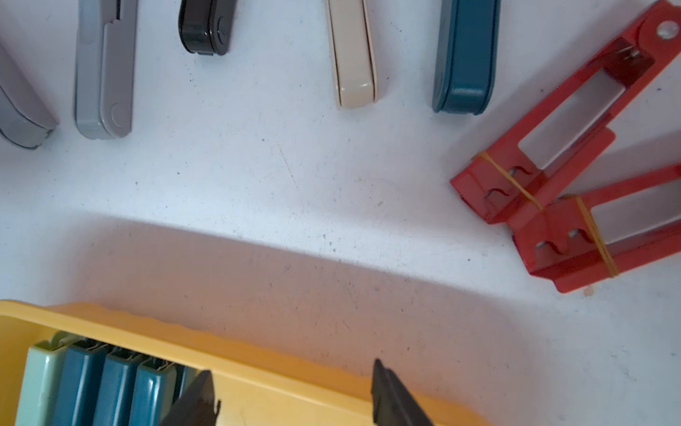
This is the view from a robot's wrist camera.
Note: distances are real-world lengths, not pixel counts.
Euclidean point <301, 321>–point <330, 112> - 5.6 inches
estimated depth of point <465, 193> - 8.3 inches
camera depth of point <83, 396> - 7.3 inches
sensor-to-point <301, 321> distance - 8.6 inches
point <603, 117> depth - 7.9 inches
